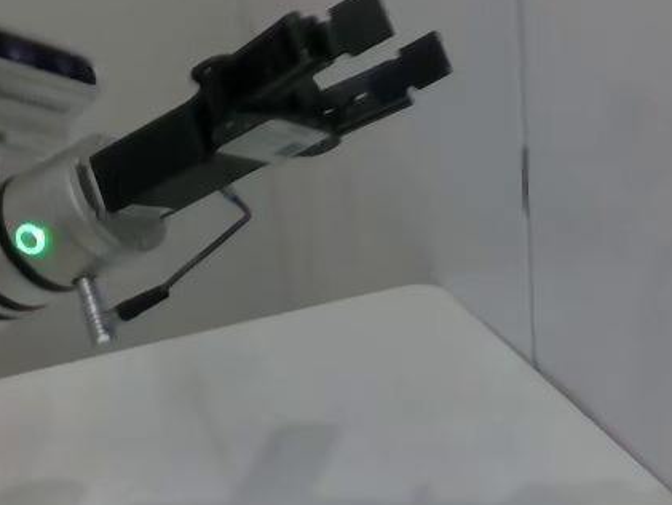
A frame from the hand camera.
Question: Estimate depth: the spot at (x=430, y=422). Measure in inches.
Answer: 26

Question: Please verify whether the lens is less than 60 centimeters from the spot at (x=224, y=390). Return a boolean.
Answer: False

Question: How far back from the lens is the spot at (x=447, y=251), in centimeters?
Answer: 82

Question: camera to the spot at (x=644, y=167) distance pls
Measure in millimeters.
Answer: 516

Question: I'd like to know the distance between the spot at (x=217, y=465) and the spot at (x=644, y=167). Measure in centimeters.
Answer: 34

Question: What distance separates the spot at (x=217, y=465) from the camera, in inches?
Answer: 26

